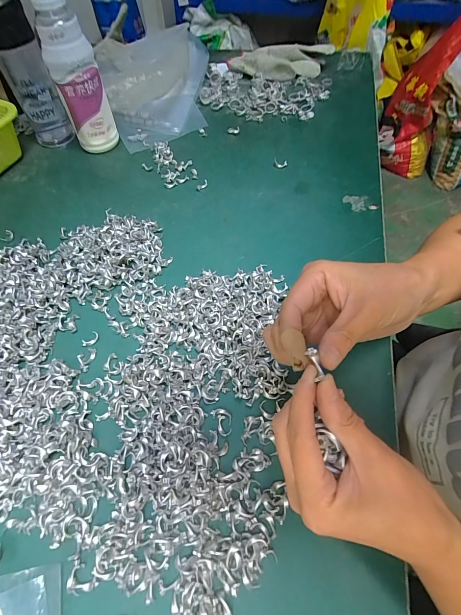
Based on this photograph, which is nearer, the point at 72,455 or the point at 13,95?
the point at 72,455

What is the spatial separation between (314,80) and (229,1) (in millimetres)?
1275

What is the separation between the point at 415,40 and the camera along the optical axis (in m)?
1.41

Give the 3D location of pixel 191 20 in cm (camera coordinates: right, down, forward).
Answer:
(-19.3, -136.7, 145.6)

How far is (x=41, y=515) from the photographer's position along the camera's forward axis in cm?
24.0

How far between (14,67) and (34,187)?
0.530 feet

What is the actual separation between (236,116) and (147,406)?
1.746 feet

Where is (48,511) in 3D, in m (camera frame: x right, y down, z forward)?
(-0.154, 0.172, 0.243)

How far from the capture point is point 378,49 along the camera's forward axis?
1259 millimetres

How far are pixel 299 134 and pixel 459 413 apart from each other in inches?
18.99

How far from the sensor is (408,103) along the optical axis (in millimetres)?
1413

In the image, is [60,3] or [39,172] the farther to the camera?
[39,172]

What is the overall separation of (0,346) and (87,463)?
15.7cm

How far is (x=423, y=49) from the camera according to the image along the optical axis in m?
1.45

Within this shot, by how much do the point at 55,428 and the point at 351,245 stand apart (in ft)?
1.29

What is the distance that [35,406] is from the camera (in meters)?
0.28

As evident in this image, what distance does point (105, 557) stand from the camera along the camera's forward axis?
0.23 meters

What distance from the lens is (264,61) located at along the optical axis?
2.002ft

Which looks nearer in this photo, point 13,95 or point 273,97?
point 13,95

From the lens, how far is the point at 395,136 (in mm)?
1539

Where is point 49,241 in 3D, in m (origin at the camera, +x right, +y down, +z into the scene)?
(-0.249, -0.089, 0.400)

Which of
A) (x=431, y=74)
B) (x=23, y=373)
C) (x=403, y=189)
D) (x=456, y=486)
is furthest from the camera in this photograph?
(x=403, y=189)

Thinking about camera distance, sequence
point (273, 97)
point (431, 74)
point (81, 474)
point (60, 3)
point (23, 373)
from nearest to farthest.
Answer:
point (81, 474), point (23, 373), point (60, 3), point (273, 97), point (431, 74)
